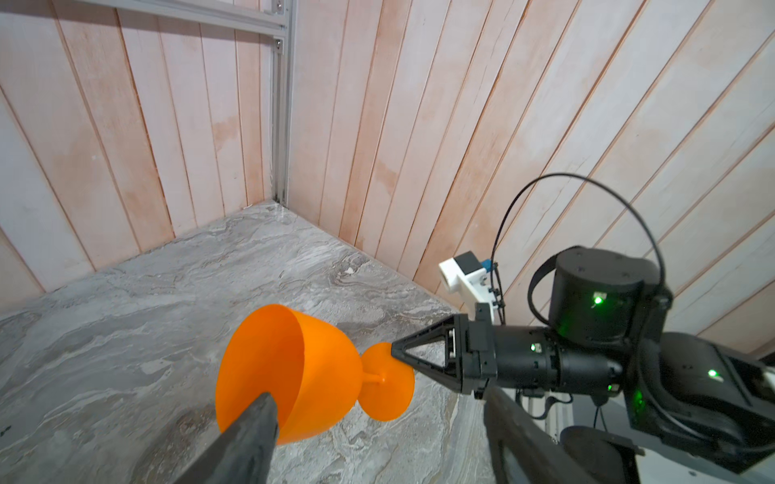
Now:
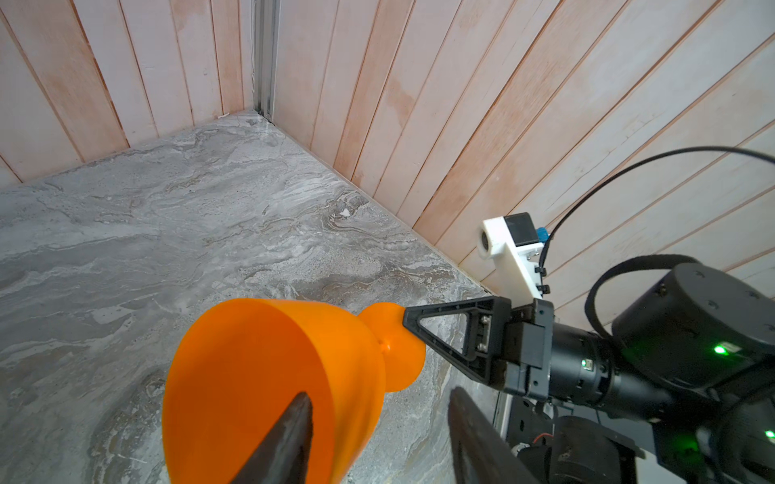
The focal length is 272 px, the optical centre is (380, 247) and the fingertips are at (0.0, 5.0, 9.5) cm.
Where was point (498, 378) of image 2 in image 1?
[462, 371]
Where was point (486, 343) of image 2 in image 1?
[454, 350]
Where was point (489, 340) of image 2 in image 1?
[455, 348]
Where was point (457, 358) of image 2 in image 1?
[437, 369]
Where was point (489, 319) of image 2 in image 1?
[453, 332]
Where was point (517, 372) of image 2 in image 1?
[471, 358]
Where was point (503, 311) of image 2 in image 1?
[462, 323]
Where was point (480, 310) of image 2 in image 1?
[446, 327]
